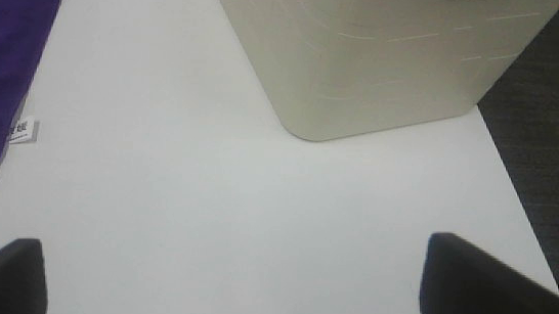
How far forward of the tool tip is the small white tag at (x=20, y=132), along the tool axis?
0.306 m
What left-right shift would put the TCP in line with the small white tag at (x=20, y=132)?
left: 0.169 m
